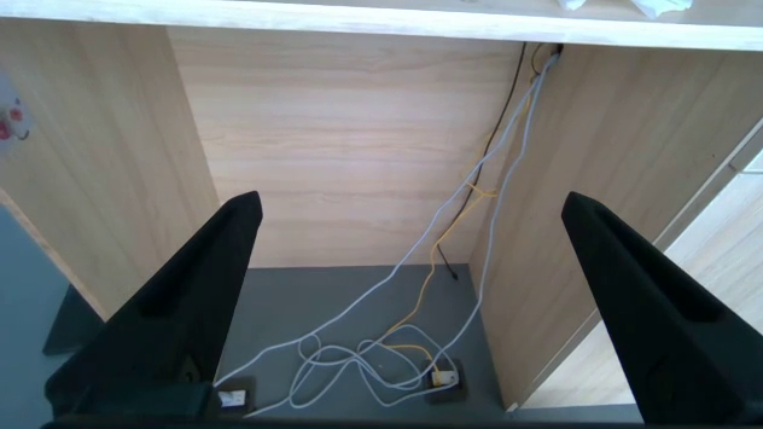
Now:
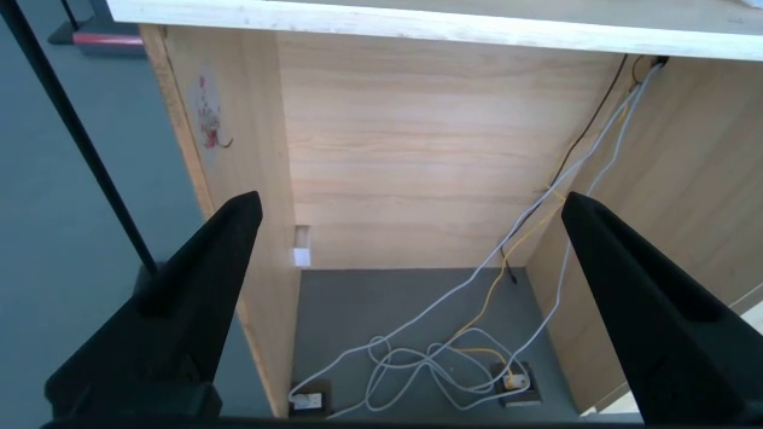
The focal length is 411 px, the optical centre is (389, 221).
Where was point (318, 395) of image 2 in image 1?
[242, 393]
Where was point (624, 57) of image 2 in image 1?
[523, 47]
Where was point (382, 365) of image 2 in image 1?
[309, 362]
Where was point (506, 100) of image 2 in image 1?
[413, 94]
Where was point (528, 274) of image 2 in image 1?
[470, 271]
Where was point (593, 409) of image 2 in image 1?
[516, 404]
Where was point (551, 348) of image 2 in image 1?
[485, 345]
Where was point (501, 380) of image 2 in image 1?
[429, 376]
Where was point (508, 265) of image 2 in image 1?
[447, 261]
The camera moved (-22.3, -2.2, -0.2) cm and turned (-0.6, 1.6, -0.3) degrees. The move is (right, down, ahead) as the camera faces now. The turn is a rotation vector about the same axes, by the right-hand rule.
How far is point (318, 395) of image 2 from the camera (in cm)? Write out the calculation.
Same point in image 1: (242, 393)
Lens distortion: small
Corrected for the turn = (242, 393) rotated by (0.6, -1.6, 0.3) degrees = (229, 389)
Disparity in x = 229 - 318 = -89 px
Pixels from centre = 229 - 389 = -160 px
Depth = (focal length * move right - pixels from centre * move ahead) / disparity = (411 * (-22.3) - (-160) * (-0.2)) / (-89) = (-9165.3 - 32) / (-89) = -9197.3 / (-89) = 103.3 cm
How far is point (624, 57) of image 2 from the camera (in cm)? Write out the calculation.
Same point in image 1: (523, 47)
Lens distortion: small
Corrected for the turn = (523, 47) rotated by (0.6, -1.6, 0.3) degrees = (512, 44)
Disparity in x = 512 - 624 = -112 px
Pixels from centre = 512 - 389 = 123 px
Depth = (focal length * move right - pixels from centre * move ahead) / disparity = (411 * (-22.3) - 123 * (-0.2)) / (-112) = (-9165.3 - (-24.6)) / (-112) = -9140.7 / (-112) = 81.6 cm
